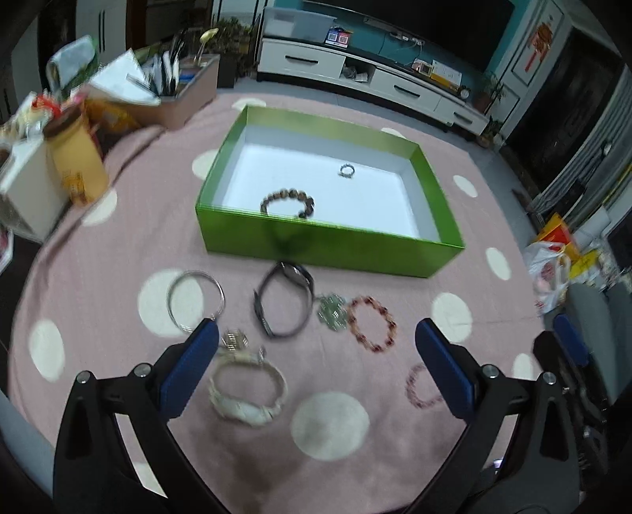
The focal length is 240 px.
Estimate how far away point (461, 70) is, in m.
1.438
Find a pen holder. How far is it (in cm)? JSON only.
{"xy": [185, 94], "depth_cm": 30.9}
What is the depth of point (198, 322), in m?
0.203
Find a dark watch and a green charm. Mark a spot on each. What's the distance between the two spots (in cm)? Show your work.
Dark watch: pixel (283, 300), depth: about 23.7 cm
Green charm: pixel (333, 312), depth: about 23.5 cm
Offset in the image plane: about 5.1 cm
Depth offset = 23.7 - 23.5 = 0.2 cm
Straight-line distance = sqrt(offset in the image plane^2 + depth offset^2) = sqrt(5.1^2 + 0.2^2) = 5.1 cm
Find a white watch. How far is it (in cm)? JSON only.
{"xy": [248, 389], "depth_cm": 18.3}
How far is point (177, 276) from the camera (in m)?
0.220
